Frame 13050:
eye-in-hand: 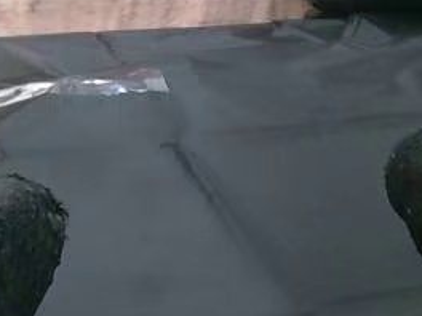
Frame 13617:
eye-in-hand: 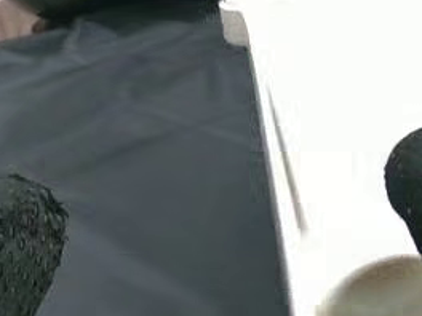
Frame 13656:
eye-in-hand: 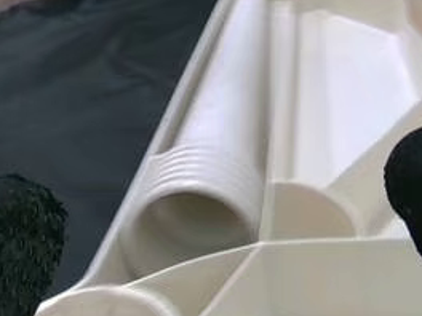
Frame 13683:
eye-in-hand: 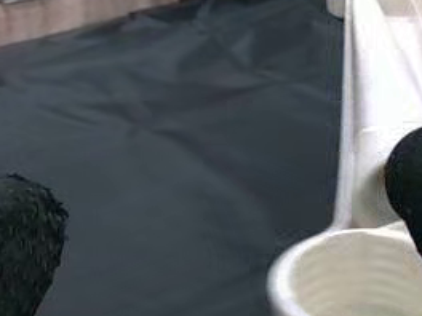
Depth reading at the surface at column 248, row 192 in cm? 33.4 cm
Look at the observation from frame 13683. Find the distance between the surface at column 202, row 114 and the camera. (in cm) 44.0 cm
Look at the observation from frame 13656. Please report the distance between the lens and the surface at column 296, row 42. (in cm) 39.0 cm
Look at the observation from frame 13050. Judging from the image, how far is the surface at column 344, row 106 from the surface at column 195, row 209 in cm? 20.7 cm
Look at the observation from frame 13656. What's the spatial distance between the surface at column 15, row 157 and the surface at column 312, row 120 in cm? 16.7 cm
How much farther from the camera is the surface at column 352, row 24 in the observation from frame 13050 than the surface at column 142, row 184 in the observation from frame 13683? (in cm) 41.3 cm
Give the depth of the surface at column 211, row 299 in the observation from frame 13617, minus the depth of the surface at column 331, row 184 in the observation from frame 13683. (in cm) -8.2 cm
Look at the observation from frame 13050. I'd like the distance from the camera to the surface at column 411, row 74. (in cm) 59.3 cm
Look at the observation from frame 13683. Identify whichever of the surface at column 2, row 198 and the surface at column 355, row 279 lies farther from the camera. the surface at column 355, row 279
